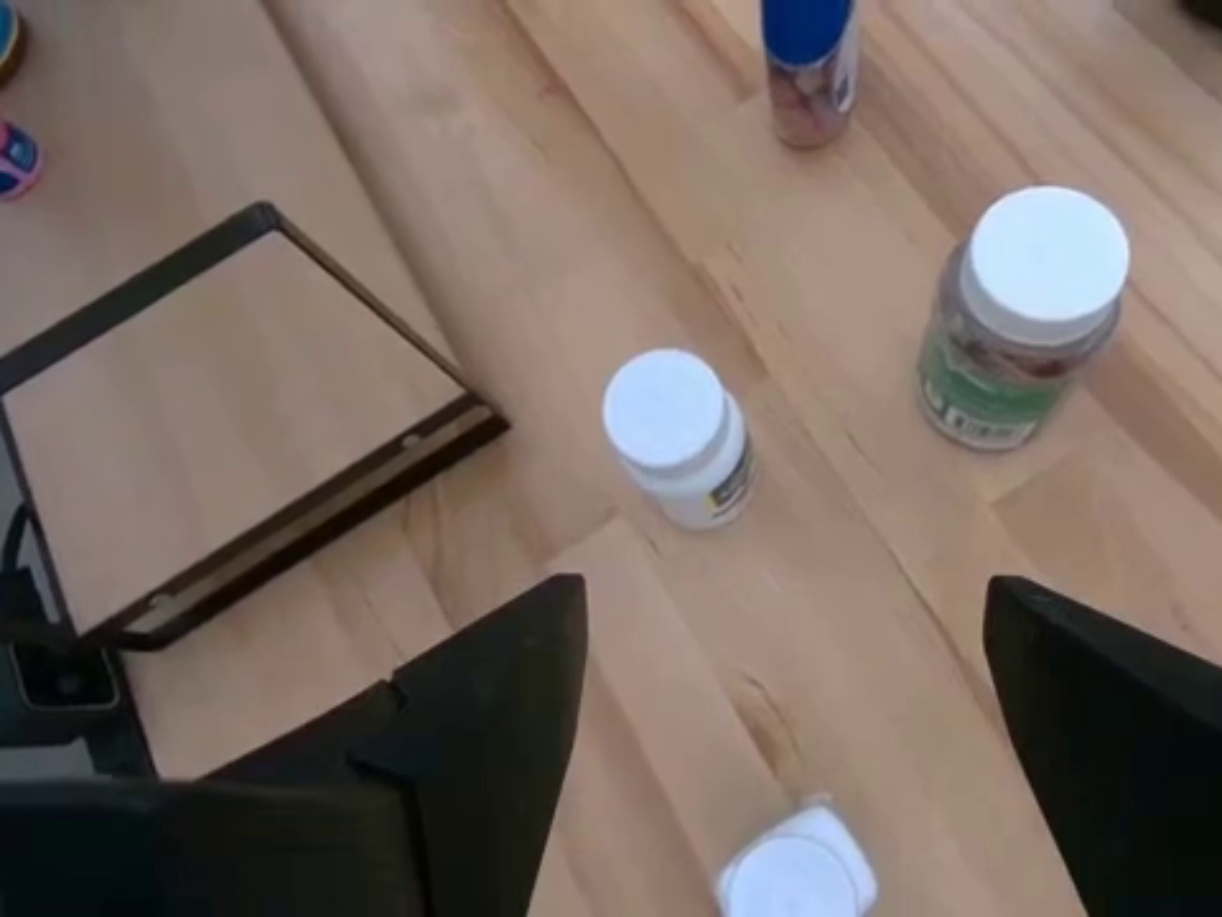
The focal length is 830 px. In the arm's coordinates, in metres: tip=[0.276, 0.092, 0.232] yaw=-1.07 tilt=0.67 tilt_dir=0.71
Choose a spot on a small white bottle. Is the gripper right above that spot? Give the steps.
Small white bottle: pixel (675, 421)
Spot straight below the gripper: (842, 686)
Offset right in the picture ≈ -0.051 m
Offset up in the picture ≈ 0.085 m
Picture right, in the arm's axes = (cos(yaw), sin(yaw)) = (cos(-1.07), sin(-1.07)) = (0.480, -0.877)
Picture up, in the arm's axes = (-sin(yaw), cos(yaw)) = (0.877, 0.480)
Move = offset right * picture right + offset up * picture up = -0.051 * (0.480, -0.877) + 0.085 * (0.877, 0.480) = (0.050, 0.086) m
New position = tip + move = (0.276, 0.092) + (0.050, 0.086) = (0.326, 0.178) m
Distance to move = sqrt(0.050^2 + 0.086^2) = 0.099 m
Lined up (within 0.02 m)? 0.099 >= 0.02, so no
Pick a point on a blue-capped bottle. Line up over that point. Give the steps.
Blue-capped bottle: pixel (800, 49)
Spot straight below the gripper: (842, 686)
Offset right in the picture ≈ -0.006 m
Offset up in the picture ≈ 0.261 m
Picture right, in the arm's axes = (cos(yaw), sin(yaw)) = (cos(-1.07), sin(-1.07)) = (0.480, -0.877)
Picture up, in the arm's axes = (-sin(yaw), cos(yaw)) = (0.877, 0.480)
Move = offset right * picture right + offset up * picture up = -0.006 * (0.480, -0.877) + 0.261 * (0.877, 0.480) = (0.226, 0.131) m
New position = tip + move = (0.276, 0.092) + (0.226, 0.131) = (0.502, 0.223) m
Distance to move = sqrt(0.226^2 + 0.131^2) = 0.261 m
Lined up already (within 0.02 m)? 0.261 >= 0.02, so no
